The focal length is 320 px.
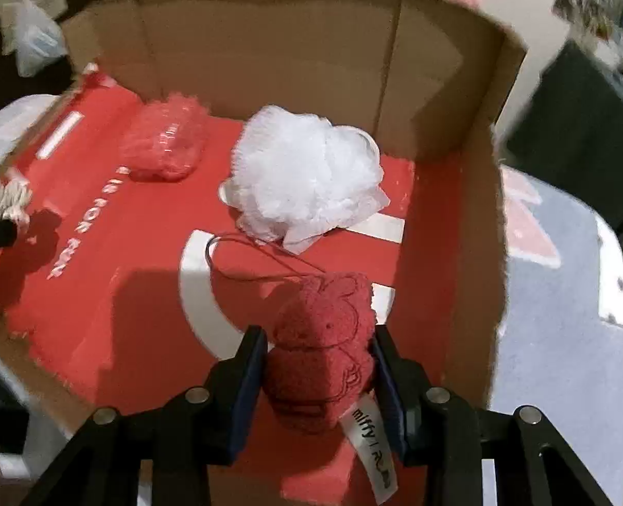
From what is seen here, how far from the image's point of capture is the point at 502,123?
3.247 feet

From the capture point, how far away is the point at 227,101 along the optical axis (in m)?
0.253

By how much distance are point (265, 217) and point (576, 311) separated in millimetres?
249

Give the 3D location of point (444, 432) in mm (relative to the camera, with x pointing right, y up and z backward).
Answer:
(31, -43, -62)

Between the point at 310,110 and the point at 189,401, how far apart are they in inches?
8.98

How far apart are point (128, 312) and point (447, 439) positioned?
0.623 feet

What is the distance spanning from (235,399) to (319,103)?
22.0 centimetres

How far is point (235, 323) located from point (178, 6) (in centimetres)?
24.0

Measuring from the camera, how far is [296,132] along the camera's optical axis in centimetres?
16.6

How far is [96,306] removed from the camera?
0.583 feet

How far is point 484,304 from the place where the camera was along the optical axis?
12.1 cm

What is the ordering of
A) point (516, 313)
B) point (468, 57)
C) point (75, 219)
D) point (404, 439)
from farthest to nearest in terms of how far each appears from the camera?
point (75, 219), point (516, 313), point (468, 57), point (404, 439)

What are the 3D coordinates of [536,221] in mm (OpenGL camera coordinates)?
(197, 28, -227)

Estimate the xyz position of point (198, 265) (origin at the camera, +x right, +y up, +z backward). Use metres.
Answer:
(-0.073, -0.008, -0.196)

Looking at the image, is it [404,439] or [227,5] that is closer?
[404,439]

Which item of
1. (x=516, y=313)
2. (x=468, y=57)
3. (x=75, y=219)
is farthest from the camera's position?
(x=75, y=219)

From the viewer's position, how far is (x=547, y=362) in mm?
169

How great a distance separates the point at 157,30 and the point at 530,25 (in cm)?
107.9

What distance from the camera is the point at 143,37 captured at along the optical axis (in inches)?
8.05

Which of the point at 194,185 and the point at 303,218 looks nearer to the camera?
the point at 303,218

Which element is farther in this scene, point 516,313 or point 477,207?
point 516,313

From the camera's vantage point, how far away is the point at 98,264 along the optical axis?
19.4 cm

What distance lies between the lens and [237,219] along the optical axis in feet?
0.705
